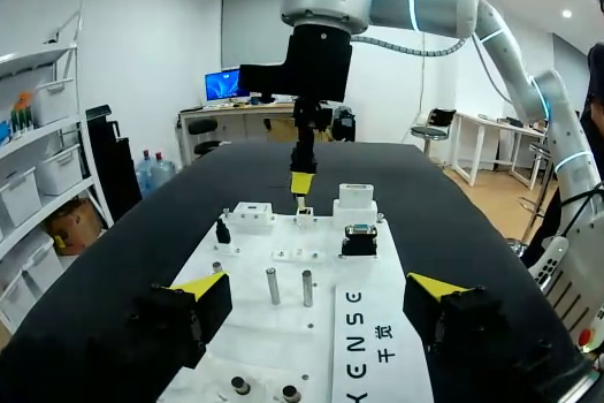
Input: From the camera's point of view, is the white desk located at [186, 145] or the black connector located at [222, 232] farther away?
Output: I'd go with the white desk.
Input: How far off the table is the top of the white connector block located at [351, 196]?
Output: It reaches 60 mm.
